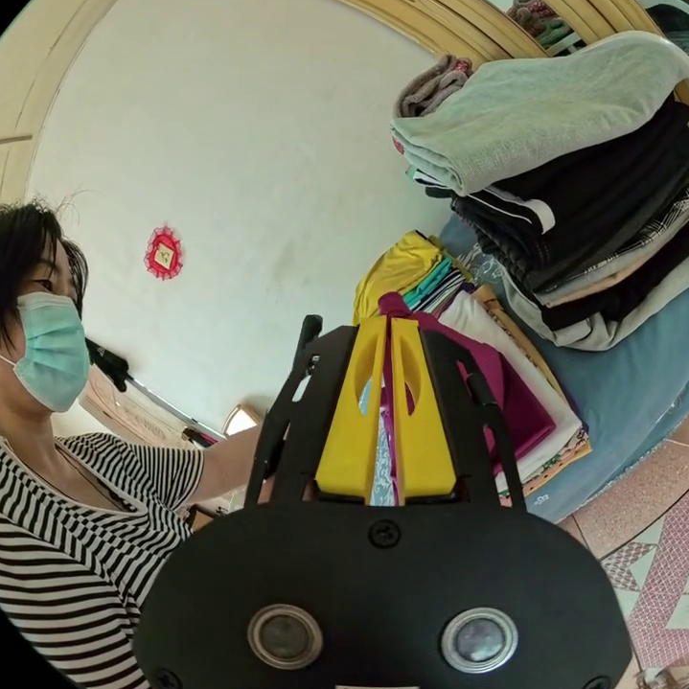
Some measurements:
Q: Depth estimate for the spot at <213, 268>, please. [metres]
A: 1.53 metres
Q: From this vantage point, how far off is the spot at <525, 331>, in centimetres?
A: 53 centimetres
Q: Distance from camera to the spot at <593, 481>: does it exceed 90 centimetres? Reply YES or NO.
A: NO
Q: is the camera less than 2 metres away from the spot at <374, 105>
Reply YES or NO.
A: YES
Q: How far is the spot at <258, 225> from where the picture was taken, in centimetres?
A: 139 centimetres
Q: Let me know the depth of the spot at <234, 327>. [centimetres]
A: 173 centimetres
